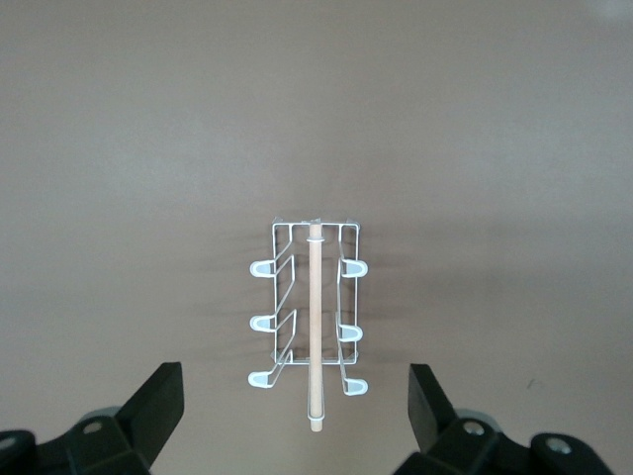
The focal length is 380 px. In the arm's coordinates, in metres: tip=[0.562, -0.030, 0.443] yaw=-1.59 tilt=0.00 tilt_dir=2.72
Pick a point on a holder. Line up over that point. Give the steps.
Holder: at (311, 317)
Spot straight below the gripper: (310, 275)
Gap right in the image ~ -0.001 m
Gap up in the image ~ -0.049 m
Image right, in the arm's axes = (cos(yaw), sin(yaw)) = (cos(-1.59), sin(-1.59)) = (-0.019, -1.000)
Image up, in the arm's axes = (-sin(yaw), cos(yaw)) = (1.000, -0.019)
Move = gap right * image right + gap up * image up = -0.001 * (-0.019, -1.000) + (-0.049) * (1.000, -0.019) = (-0.049, 0.002) m
Target = tip + move = (0.562, -0.030) + (-0.049, 0.002) = (0.513, -0.028) m
Distance to move = sqrt((-0.049)**2 + 0.002**2) = 0.049 m
Lined up before the move (within 0.02 m)? 0.049 >= 0.02, so no
